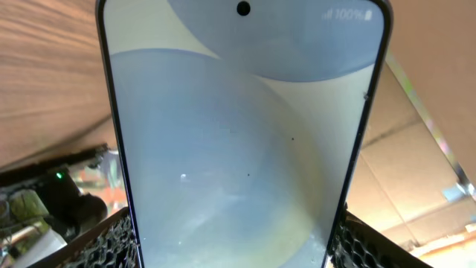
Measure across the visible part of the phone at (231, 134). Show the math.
Physical span ≈ 7.6 cm
Edges: (117, 134), (362, 134)
Span in the image = 362 - 117 = 245 px
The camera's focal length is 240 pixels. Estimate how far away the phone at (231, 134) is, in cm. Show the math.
Distance = focal length * physical span / span in the image = 240 * 7.6 / 245 = 7.4 cm
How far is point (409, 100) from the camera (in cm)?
77.9
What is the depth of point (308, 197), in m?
0.083
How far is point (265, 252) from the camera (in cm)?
9.3
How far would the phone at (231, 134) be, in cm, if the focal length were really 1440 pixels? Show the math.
Distance = focal length * physical span / span in the image = 1440 * 7.6 / 245 = 44.7 cm
